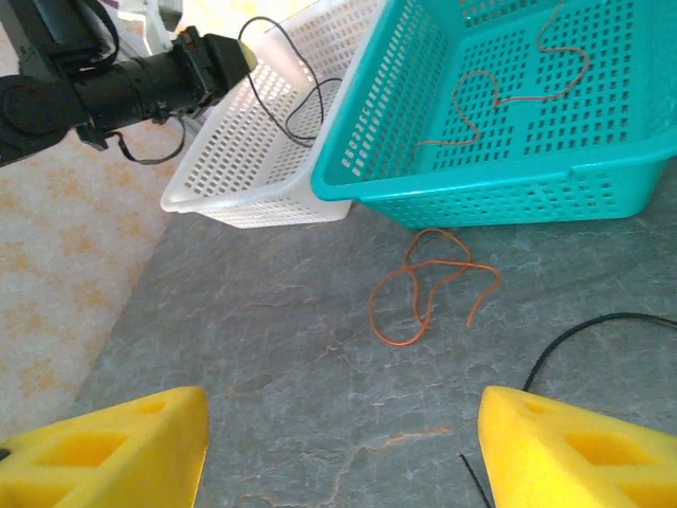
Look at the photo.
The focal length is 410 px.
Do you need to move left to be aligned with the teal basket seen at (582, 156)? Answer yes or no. No
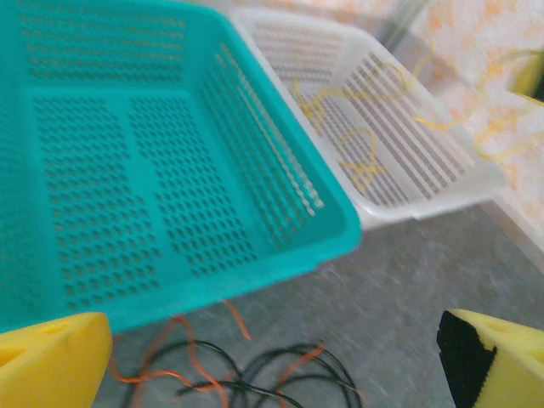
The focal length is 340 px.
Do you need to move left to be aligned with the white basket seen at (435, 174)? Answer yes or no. No
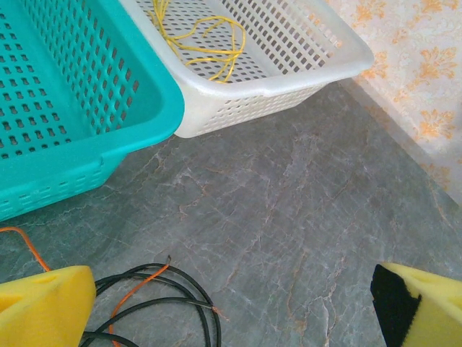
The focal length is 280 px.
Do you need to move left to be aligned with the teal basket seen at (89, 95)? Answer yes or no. Yes
